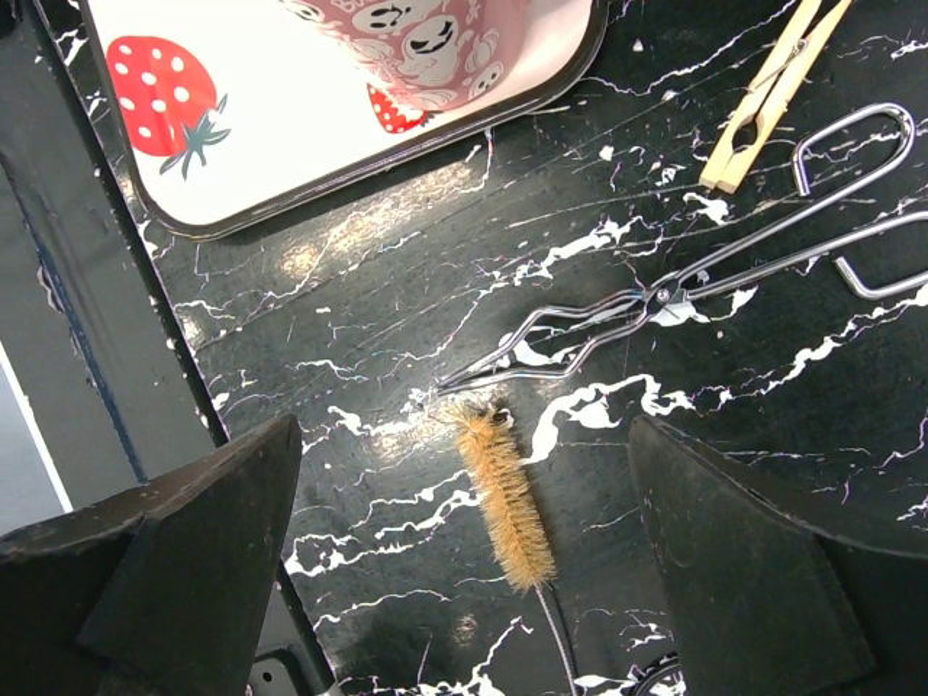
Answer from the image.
### Reading the image from its top edge downward, does the pink cup @ (437, 54) come before the tan bristle brush @ (487, 448)?
(A) yes
(B) no
A

### If the photo is cropped starting at the upper edge, would the pink cup @ (437, 54) be removed before the tan bristle brush @ (487, 448)?
(A) yes
(B) no
A

### To push the strawberry tray @ (282, 123) out of the shot without it ever being centred, should the camera turn left or right?
(A) left
(B) right
B

